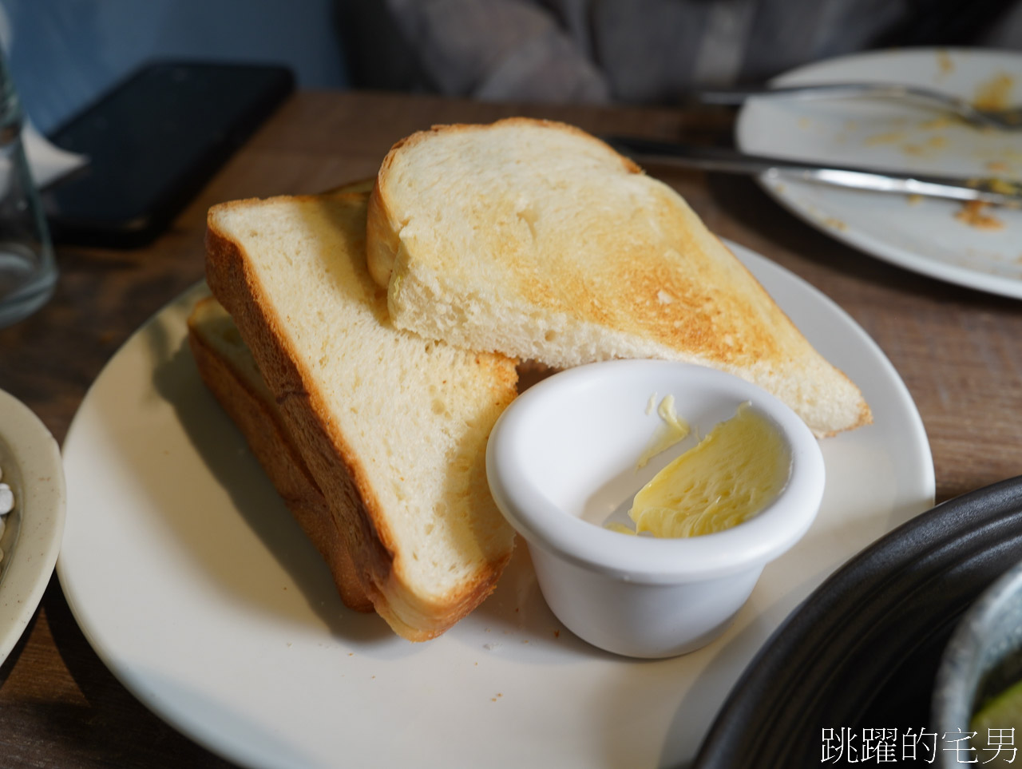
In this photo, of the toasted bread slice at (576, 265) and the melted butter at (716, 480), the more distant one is the toasted bread slice.
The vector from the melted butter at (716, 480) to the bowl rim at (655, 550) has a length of three centimetres.
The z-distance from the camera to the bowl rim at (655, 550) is nineteen centimetres.
